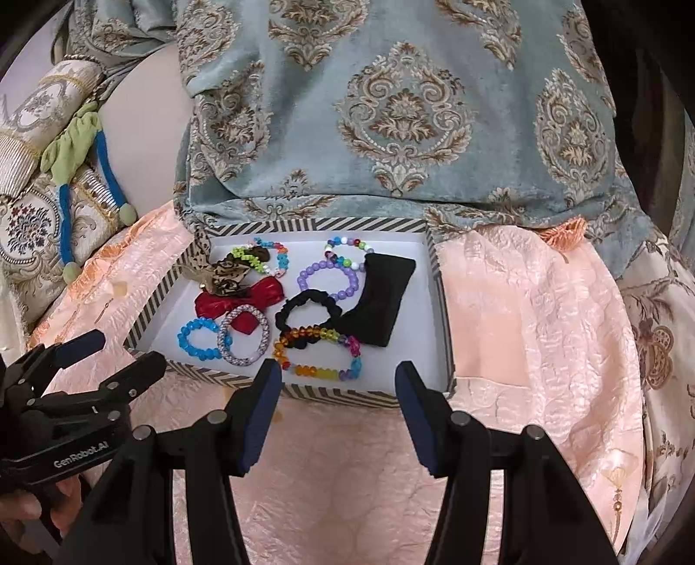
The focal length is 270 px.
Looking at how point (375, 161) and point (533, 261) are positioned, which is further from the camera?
point (375, 161)

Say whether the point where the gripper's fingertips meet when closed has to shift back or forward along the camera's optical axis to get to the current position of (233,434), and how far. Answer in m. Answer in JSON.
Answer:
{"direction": "back", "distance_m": 0.060}

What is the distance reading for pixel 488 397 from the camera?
0.617 feet

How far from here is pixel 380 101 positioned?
1.065 ft

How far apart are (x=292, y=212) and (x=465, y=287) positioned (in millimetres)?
281

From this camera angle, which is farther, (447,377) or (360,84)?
(360,84)

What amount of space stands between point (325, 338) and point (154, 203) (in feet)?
2.444

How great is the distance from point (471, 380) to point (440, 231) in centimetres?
21.5

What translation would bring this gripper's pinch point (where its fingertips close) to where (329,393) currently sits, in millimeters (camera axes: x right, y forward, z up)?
(-5, 55, -34)

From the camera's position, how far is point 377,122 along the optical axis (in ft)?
1.118

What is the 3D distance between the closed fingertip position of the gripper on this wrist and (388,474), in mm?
103

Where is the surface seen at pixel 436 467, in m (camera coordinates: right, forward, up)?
(0.029, 0.061, -0.049)

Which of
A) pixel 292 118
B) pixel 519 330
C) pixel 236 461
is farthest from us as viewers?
pixel 292 118

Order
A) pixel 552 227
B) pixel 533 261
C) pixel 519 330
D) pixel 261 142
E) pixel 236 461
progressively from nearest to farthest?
1. pixel 236 461
2. pixel 519 330
3. pixel 533 261
4. pixel 552 227
5. pixel 261 142

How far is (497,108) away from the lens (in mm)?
255

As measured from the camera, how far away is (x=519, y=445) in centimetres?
6.0

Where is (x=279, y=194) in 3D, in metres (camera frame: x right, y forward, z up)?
(-0.097, 0.429, 0.175)

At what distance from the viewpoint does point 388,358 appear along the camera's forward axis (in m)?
0.231

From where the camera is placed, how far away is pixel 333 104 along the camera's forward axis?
0.346 m

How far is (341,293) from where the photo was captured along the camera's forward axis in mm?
284

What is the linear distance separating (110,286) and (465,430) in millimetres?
573

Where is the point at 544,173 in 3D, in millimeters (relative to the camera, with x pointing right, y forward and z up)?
(324, 285, 192)

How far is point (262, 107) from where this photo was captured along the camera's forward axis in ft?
1.158

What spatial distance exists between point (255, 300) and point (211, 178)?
13.21 inches

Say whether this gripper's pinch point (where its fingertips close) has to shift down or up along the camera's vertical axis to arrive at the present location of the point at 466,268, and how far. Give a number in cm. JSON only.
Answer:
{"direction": "up", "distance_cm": 7.1}

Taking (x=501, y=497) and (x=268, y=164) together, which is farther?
(x=268, y=164)

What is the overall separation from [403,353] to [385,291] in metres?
0.058
